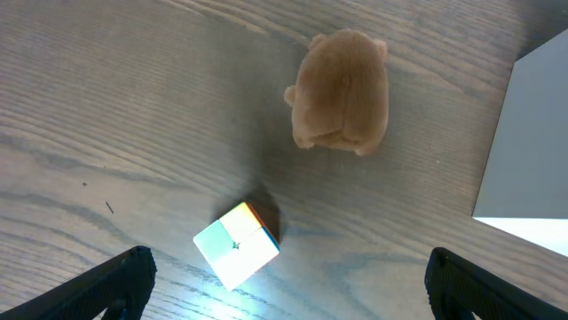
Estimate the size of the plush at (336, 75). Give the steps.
True size ≈ 9.7 cm
Edges: (336, 32), (336, 148)
Apparent size = 148 - 32 = 116 px
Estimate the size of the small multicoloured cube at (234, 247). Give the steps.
True size ≈ 5.0 cm
Edges: (210, 265), (264, 226)
Apparent size = sqrt((264 - 210)^2 + (265 - 226)^2) = 67 px
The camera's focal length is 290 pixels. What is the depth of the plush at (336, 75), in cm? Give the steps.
Distance = focal length * true size / apparent size = 290 * 9.7 / 116 = 24.2 cm
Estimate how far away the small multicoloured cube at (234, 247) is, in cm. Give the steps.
Distance = focal length * true size / apparent size = 290 * 5.0 / 67 = 21.6 cm
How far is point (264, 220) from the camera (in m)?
0.278
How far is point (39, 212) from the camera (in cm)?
27.3
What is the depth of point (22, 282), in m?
0.262
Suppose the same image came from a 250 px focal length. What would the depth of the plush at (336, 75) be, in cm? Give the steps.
Distance = focal length * true size / apparent size = 250 * 9.7 / 116 = 20.9 cm
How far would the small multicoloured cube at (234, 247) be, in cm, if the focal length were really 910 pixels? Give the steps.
Distance = focal length * true size / apparent size = 910 * 5.0 / 67 = 67.9 cm
